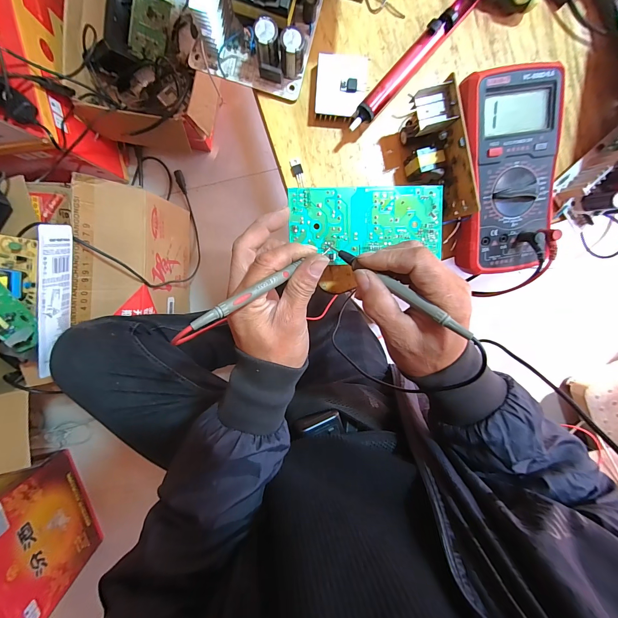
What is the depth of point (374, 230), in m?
0.290
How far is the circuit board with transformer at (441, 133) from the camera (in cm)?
29.3
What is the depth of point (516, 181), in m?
0.276
